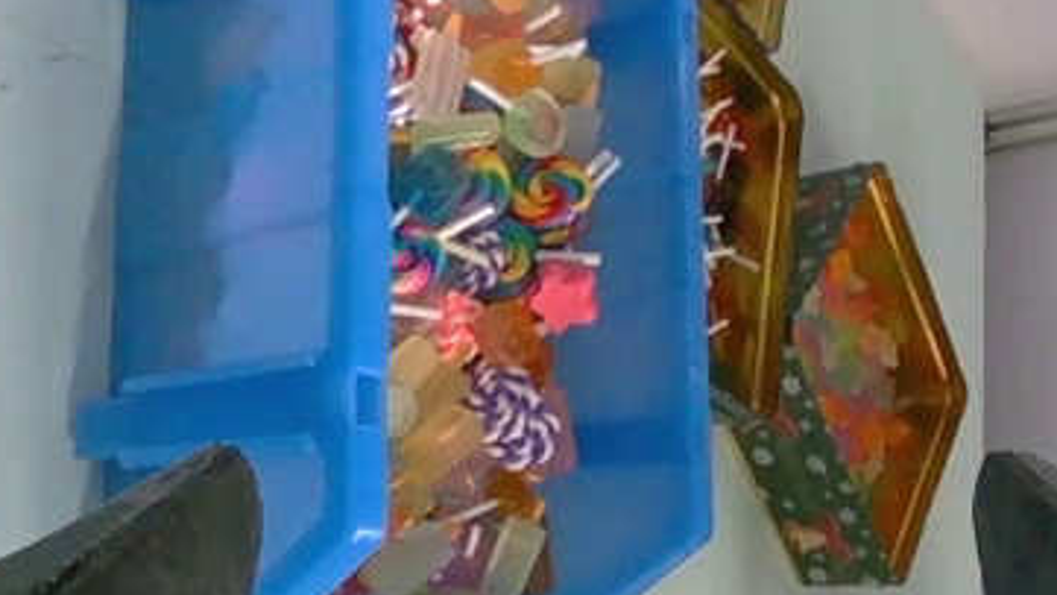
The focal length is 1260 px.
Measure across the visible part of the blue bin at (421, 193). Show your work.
Real span ≈ 17.6 cm
Edge pixels: (118, 204), (698, 183)
Span in pixels = √((698 − 118)² + (204 − 183)²) = 580 px
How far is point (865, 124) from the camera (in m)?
0.820
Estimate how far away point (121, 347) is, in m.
0.349
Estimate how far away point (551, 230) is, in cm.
40.6
